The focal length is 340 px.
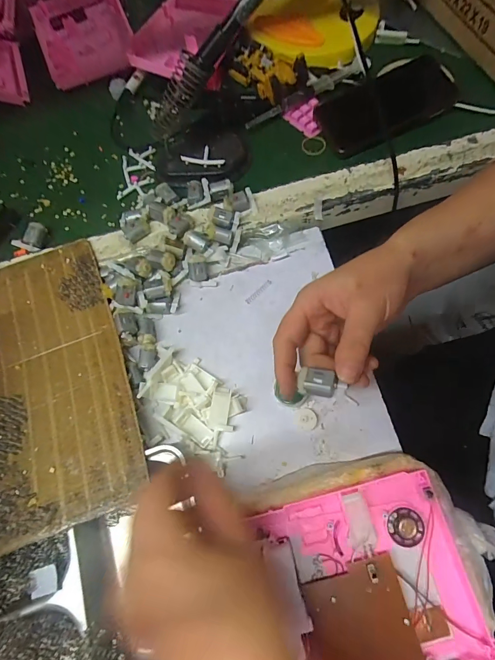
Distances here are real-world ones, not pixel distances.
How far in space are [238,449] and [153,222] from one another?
0.275m

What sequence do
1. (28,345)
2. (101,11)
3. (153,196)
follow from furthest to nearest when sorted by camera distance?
(101,11), (153,196), (28,345)

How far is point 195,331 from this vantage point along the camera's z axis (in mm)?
384

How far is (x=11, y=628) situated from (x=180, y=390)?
222 mm

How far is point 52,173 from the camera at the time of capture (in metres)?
0.473

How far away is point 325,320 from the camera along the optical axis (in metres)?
0.266

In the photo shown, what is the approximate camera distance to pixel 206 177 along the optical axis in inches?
16.89

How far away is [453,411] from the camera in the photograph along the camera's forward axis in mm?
386

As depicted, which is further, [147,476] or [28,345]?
[28,345]

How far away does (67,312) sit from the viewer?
1.236 ft

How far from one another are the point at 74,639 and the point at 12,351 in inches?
10.40

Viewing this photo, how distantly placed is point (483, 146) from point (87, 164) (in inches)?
19.51

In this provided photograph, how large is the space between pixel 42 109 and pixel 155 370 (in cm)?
40.9

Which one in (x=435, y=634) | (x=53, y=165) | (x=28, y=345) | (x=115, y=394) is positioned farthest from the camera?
(x=53, y=165)

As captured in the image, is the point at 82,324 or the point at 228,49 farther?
the point at 228,49

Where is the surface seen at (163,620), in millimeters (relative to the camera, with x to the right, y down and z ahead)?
(-37, 130, 150)

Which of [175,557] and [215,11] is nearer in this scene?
[175,557]

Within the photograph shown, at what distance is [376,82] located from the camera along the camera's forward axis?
17.59 inches

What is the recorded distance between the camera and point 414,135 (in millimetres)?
441

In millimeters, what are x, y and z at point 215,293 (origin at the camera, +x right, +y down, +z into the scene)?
(-35, -40, 394)

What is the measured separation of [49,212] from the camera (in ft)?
1.478

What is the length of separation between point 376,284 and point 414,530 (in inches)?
7.54

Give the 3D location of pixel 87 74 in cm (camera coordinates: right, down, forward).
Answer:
(-22.9, -36.7, 52.8)
